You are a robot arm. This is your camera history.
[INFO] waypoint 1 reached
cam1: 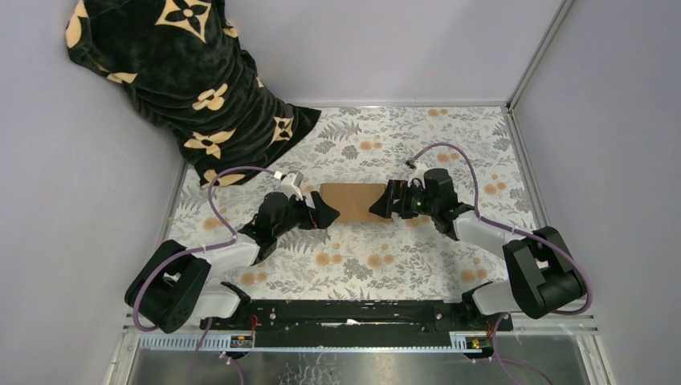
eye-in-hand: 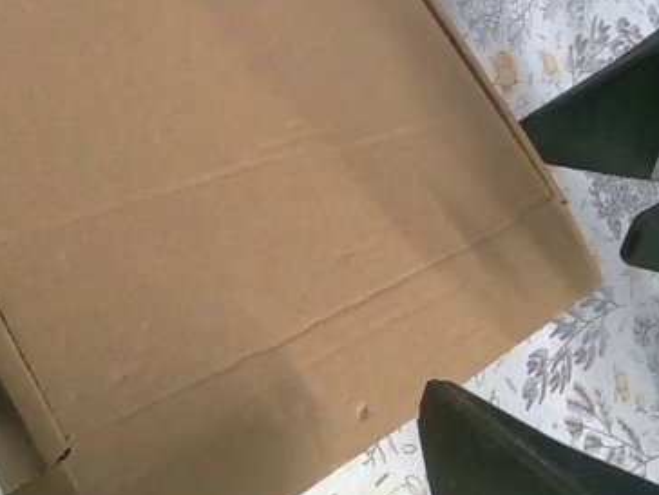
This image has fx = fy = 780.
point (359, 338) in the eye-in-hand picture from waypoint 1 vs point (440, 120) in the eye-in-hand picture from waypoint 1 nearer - point (359, 338) in the eye-in-hand picture from waypoint 1
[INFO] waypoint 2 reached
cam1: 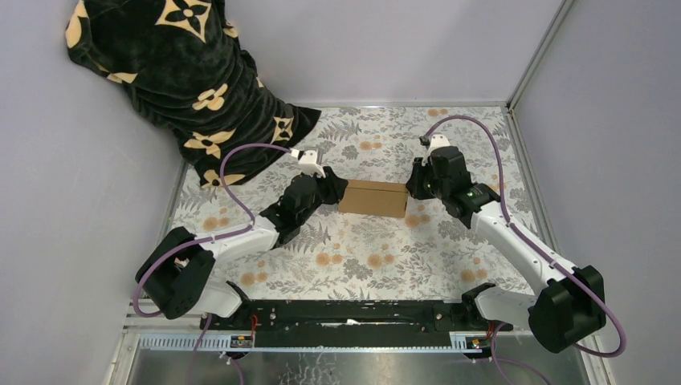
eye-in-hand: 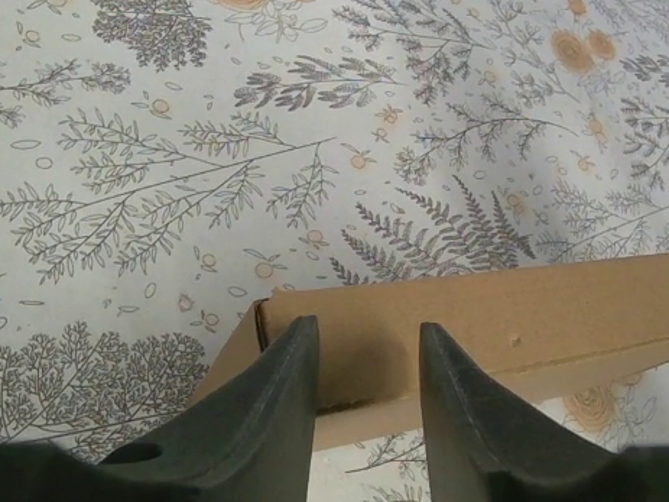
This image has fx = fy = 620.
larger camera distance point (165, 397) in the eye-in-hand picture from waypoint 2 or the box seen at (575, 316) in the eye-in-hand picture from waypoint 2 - point (165, 397) in the eye-in-hand picture from waypoint 2
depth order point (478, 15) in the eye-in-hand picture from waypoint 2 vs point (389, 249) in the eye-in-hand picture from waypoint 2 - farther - point (478, 15) in the eye-in-hand picture from waypoint 2
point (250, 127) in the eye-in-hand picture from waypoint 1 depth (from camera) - 195 millimetres
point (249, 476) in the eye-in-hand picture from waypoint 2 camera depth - 65 millimetres
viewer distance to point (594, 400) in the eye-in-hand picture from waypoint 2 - 351 millimetres
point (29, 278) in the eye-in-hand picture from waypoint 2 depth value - 262 millimetres
